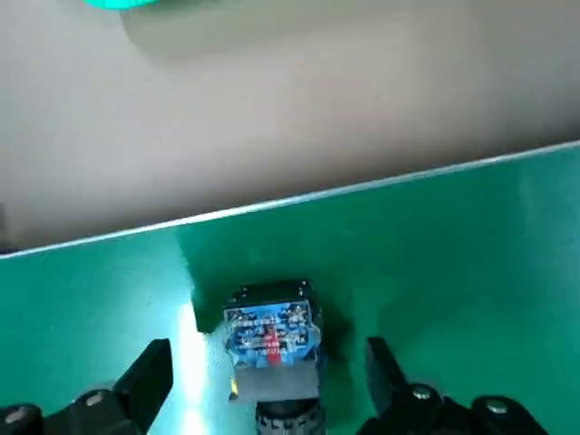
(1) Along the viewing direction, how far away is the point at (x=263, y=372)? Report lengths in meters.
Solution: about 0.132 meters
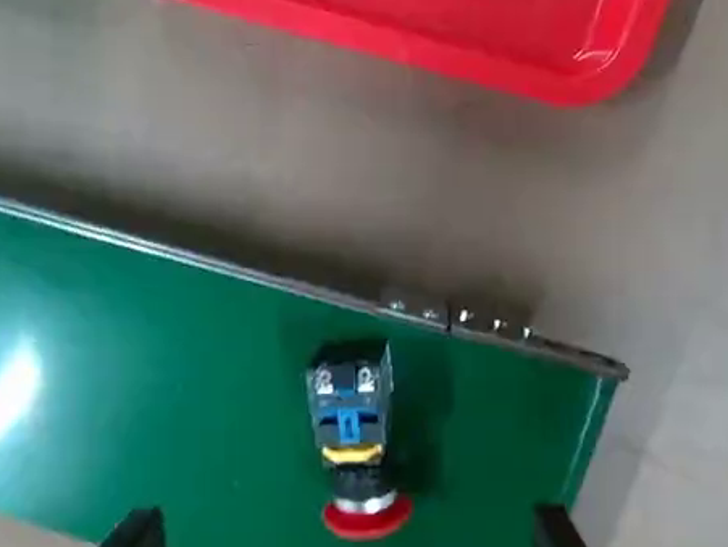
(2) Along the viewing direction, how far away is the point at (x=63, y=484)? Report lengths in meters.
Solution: about 0.303 meters
